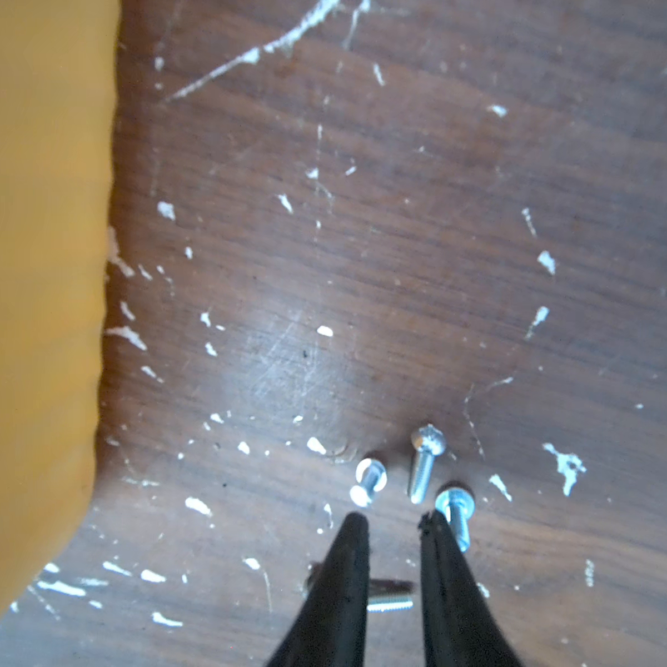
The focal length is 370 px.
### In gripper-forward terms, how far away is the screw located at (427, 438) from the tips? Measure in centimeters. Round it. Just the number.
2

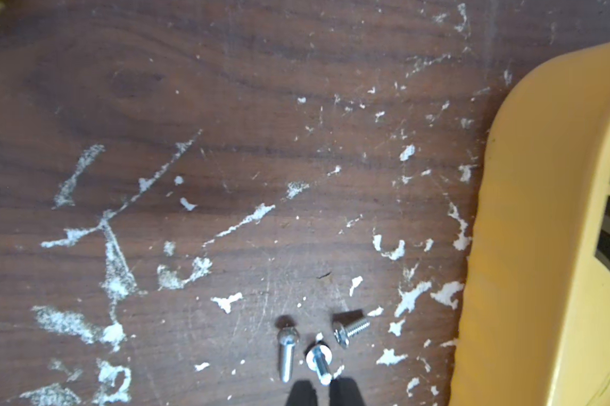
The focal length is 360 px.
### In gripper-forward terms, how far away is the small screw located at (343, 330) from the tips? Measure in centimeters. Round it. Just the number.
6

